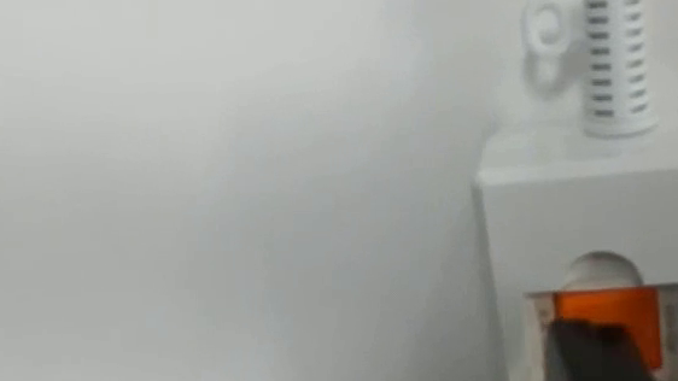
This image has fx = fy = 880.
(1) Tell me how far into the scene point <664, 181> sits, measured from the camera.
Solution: 16 centimetres
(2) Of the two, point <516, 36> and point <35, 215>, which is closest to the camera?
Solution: point <516, 36>
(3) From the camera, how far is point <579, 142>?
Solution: 18 centimetres
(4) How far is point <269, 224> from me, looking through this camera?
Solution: 23 centimetres
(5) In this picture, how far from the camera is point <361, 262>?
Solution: 23 centimetres
